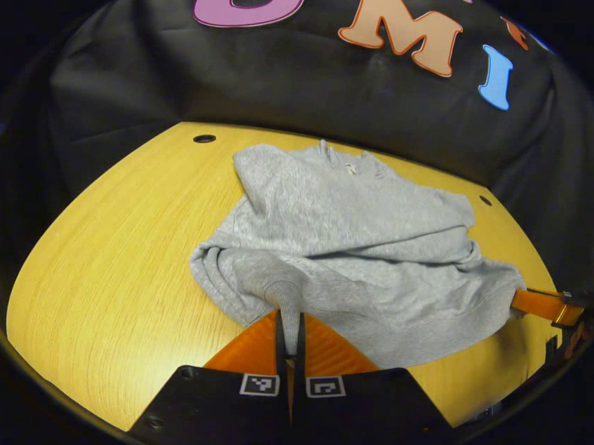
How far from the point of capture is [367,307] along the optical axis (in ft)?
0.602

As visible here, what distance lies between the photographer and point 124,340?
12.5cm

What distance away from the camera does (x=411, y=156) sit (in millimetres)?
550

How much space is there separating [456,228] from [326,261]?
0.748 ft

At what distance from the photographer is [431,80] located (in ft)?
1.251

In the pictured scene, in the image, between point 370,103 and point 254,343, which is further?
point 370,103

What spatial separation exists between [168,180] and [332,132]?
0.406 m

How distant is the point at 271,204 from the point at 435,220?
241 millimetres

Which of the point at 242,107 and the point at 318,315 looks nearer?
the point at 318,315

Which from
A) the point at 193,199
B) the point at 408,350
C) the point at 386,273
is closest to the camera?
the point at 408,350

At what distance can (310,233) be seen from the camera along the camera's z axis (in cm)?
23.4

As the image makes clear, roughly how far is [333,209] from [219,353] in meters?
0.198

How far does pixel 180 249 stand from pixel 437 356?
294 millimetres

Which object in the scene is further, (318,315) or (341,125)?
(341,125)

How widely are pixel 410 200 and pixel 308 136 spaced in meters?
0.332

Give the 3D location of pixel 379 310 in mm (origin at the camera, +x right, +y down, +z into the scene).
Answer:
(79, 95, 187)

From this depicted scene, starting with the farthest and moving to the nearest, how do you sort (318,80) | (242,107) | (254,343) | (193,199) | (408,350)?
(242,107)
(318,80)
(193,199)
(408,350)
(254,343)

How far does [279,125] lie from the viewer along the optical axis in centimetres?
51.5

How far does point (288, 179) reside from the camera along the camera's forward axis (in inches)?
10.63

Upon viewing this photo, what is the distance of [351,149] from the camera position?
52.7cm

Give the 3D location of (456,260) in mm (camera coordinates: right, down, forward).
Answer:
(214, 57, 242)

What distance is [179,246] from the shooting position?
0.219 meters

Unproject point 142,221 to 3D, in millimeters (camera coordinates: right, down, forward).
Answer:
(-193, -1, 233)
